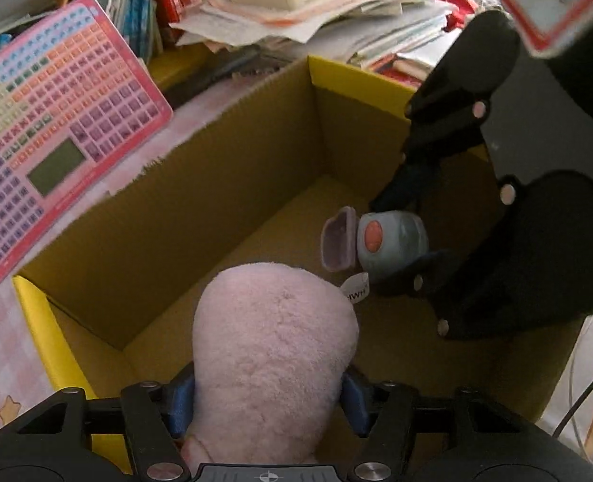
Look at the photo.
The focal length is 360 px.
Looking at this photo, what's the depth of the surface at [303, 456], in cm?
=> Depth: 10.7 cm.
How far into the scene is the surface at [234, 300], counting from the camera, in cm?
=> I'd estimate 12.3 cm.
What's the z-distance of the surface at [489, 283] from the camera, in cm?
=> Its depth is about 10.7 cm.
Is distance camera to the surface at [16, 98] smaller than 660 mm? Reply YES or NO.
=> YES.
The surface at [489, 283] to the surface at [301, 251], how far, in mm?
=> ~176 mm
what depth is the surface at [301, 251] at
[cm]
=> 27.2 cm.
